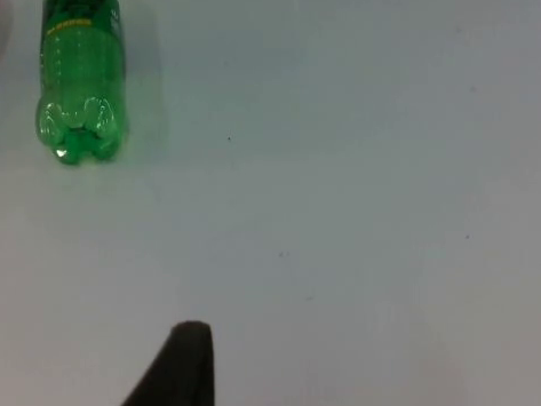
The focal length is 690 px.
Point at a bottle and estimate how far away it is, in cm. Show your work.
Pixel: (80, 111)
Endpoints: (41, 53), (124, 53)
Apparent size = 124 - 41 = 83 px
True size: about 6.1 cm
Depth = focal length * true size / apparent size = 690 * 6.1 / 83 = 50.7 cm
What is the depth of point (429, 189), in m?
0.49
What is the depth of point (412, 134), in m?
0.52
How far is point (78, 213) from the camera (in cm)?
48.8
